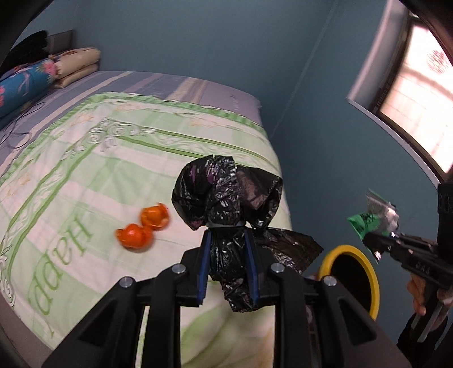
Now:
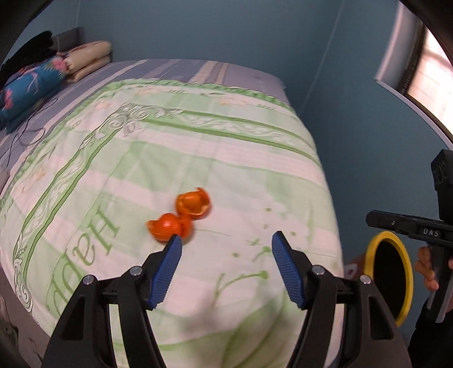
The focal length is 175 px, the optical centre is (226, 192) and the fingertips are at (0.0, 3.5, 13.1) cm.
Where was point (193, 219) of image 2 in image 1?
[153, 230]
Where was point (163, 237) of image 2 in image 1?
[128, 244]
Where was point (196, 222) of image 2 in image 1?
[156, 232]
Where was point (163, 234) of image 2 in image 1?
[128, 241]
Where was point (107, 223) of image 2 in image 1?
[82, 229]
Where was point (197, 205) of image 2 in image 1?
[157, 218]
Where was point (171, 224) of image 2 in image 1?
[134, 233]
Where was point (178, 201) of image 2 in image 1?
[142, 214]
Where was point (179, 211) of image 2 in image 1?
[143, 222]
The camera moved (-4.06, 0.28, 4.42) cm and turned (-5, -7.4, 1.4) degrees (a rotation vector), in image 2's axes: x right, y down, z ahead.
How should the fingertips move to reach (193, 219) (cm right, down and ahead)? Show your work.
In image 1: (153, 230)
Lens distortion: too large to triangulate
Depth by eye ≈ 29.5 cm
Right of the camera ≈ -5.8 cm
Down from the camera ≈ 4.7 cm
Offset = (right, down, depth) - fingertips = (-5.8, 4.7, 29.5) - (0.0, 3.5, 13.1) = (-5.8, 1.2, 16.4) cm
Between the fingers? no
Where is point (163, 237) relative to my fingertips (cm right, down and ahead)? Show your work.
In image 1: (128, 244)
Lens distortion: too large to triangulate
Depth by eye ≈ 24.6 cm
Right of the camera ≈ -9.5 cm
Down from the camera ≈ 6.9 cm
Offset = (right, down, depth) - fingertips = (-9.5, 6.9, 24.6) - (0.0, 3.5, 13.1) = (-9.5, 3.4, 11.5) cm
Between the fingers? no
